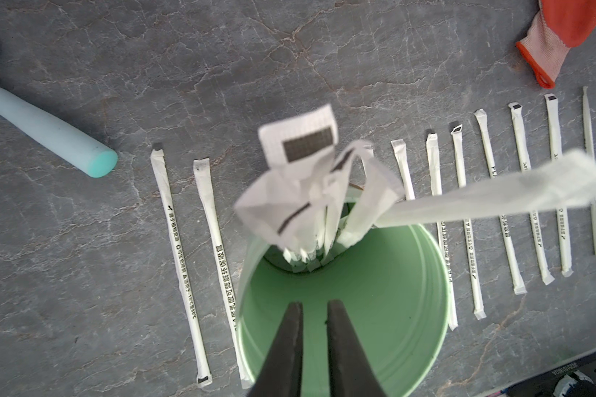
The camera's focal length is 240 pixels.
Q1. How far does the TCP still need to travel forward to reach the level of the light-blue tool handle at (x=91, y=156)? No need to be exact. Tell me briefly.
A1. 116 mm in the pointing direction.

Q2. Should the TCP slide left or right to align with the light-blue tool handle at (x=91, y=156)? Answer in a sentence.
A2. I'd say left.

